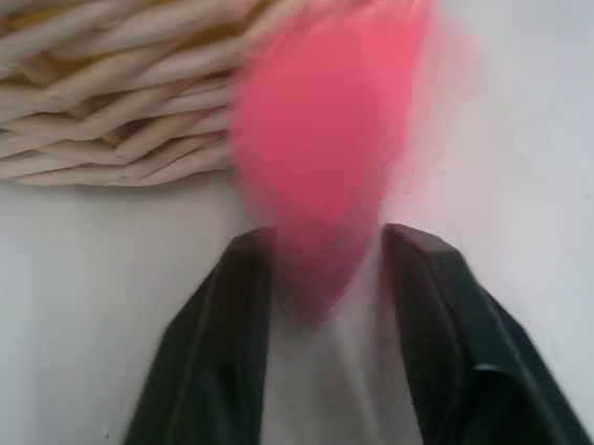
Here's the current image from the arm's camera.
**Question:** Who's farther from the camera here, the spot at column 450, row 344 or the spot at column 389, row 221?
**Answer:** The spot at column 389, row 221

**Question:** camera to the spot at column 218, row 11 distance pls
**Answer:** Approximately 7.3 cm

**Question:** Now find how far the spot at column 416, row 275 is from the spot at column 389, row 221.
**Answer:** Approximately 3.2 cm

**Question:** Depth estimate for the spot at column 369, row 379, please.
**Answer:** Approximately 9.1 cm

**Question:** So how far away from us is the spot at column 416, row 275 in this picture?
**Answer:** Approximately 7.4 cm

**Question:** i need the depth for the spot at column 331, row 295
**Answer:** Approximately 8.9 cm

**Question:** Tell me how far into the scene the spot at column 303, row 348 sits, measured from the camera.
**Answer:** Approximately 9.0 cm

